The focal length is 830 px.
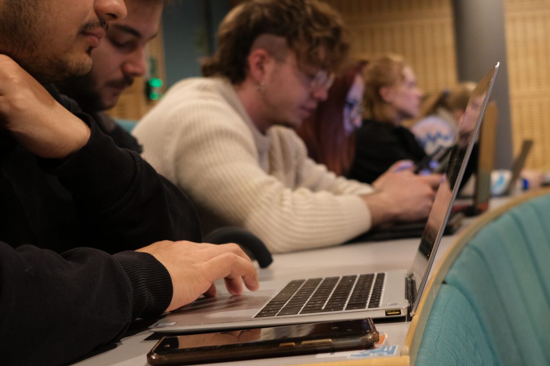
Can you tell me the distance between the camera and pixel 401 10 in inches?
300

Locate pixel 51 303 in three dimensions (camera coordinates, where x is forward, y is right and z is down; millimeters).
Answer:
(809, -214, 116)

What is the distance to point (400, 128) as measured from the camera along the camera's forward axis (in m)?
4.49

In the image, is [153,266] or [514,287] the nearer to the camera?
[153,266]

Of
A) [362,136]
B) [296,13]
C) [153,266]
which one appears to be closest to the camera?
[153,266]

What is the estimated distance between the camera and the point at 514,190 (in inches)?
153

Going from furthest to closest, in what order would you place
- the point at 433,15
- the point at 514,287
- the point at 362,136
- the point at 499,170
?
the point at 433,15
the point at 499,170
the point at 362,136
the point at 514,287

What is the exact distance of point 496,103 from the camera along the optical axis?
5.21 m

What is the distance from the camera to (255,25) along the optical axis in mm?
2323

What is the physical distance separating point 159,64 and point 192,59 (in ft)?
2.02

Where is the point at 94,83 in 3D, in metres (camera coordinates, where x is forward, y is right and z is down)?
(2.05, -0.44, -0.24)

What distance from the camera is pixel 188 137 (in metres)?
2.01

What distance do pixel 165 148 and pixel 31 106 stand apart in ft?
3.19

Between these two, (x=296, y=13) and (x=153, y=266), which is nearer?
(x=153, y=266)

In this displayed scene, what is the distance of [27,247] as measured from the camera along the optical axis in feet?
2.84

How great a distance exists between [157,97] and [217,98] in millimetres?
2756

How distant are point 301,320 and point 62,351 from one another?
257mm

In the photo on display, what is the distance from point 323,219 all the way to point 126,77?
0.62 metres

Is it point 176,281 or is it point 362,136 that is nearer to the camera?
point 176,281

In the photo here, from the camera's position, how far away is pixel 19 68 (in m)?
1.09

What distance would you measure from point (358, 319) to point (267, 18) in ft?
5.14

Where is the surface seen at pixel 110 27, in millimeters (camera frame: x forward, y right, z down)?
(2011, -394, -374)

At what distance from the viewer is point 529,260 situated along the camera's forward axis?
6.92 ft
